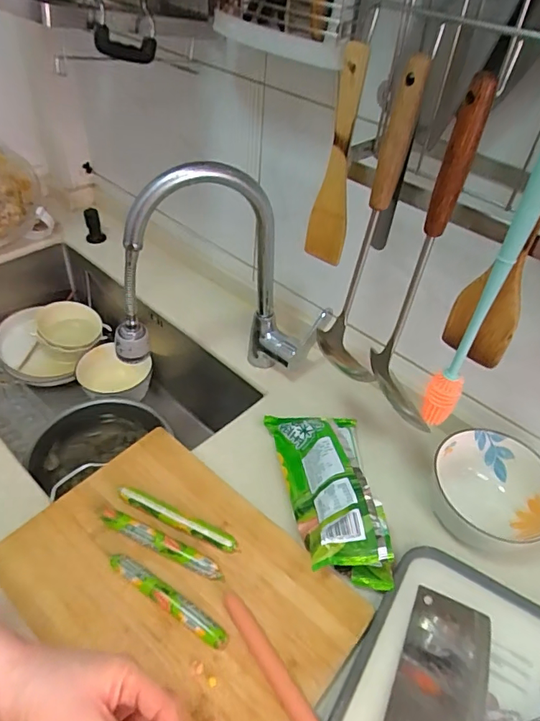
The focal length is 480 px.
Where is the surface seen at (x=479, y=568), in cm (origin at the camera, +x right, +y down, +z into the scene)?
(25.1, 24.8, 57.8)

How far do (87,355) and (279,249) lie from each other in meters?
0.511

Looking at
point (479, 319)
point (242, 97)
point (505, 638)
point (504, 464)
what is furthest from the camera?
point (242, 97)

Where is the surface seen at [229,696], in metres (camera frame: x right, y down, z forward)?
(-0.039, 0.322, 0.464)

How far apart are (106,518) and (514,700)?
17.98 inches

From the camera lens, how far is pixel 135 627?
50.4 centimetres

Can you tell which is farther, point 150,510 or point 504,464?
point 504,464

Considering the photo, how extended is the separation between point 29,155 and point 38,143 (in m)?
0.046

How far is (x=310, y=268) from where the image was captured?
771mm

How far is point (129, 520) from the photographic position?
1.818 feet

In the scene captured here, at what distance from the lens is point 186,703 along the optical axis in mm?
454

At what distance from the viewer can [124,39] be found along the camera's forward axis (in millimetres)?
574

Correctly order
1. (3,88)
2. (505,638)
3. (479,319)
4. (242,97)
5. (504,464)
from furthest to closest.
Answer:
1. (3,88)
2. (242,97)
3. (504,464)
4. (505,638)
5. (479,319)

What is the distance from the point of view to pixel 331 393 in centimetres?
74.7

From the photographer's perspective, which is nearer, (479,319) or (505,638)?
(479,319)

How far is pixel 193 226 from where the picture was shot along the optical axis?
0.947 meters

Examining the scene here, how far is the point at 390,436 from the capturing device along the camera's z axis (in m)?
0.693

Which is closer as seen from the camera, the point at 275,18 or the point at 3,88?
the point at 275,18

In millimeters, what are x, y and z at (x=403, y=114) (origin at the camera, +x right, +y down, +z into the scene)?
(106, -196, 386)

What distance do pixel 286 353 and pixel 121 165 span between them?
2.062 ft

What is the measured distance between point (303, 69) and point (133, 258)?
29.9cm

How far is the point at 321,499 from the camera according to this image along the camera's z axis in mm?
568

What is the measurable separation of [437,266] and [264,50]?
1.083 feet
